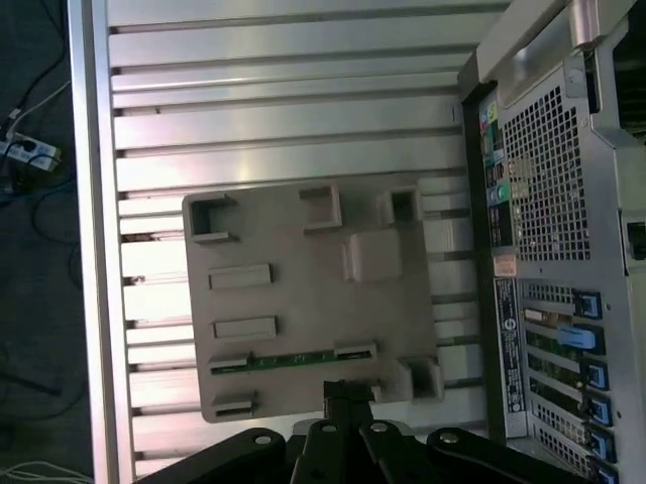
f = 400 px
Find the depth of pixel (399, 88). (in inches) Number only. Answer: 14.9
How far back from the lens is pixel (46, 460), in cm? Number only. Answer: 114.7
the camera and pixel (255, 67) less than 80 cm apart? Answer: Yep.
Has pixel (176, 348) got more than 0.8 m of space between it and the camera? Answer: Nope.
